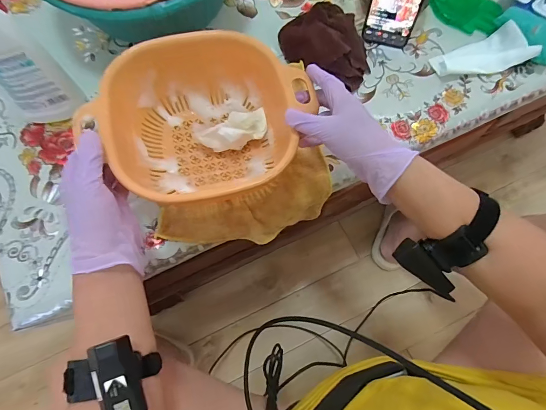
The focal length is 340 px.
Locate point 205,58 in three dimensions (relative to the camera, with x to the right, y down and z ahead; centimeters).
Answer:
(-9.1, -19.9, 47.8)

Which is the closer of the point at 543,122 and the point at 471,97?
the point at 471,97

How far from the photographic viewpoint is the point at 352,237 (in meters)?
0.90

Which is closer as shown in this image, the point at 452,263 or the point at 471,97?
the point at 452,263

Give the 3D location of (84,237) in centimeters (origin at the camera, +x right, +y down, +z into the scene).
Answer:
(-18.3, 3.3, 34.1)

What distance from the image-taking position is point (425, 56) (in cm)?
55.2

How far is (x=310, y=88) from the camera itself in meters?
0.43

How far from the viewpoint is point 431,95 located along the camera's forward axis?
0.53m

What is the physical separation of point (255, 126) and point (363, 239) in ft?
1.71

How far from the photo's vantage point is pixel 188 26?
0.52 metres

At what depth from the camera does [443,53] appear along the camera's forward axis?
1.815ft

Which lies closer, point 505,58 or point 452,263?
point 452,263

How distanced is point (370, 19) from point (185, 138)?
0.34 meters

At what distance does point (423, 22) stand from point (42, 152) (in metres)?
0.64

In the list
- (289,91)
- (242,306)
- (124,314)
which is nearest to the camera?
(124,314)

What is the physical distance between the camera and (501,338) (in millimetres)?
453

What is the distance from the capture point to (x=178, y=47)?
0.46 m

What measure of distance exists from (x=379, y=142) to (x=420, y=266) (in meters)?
0.14

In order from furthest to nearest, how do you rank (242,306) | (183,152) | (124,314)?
(242,306) → (183,152) → (124,314)

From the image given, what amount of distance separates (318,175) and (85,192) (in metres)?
0.30

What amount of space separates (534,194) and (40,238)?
119.4 cm

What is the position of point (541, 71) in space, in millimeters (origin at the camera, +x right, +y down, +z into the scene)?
(434, -215, 533)

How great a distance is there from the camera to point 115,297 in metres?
0.33
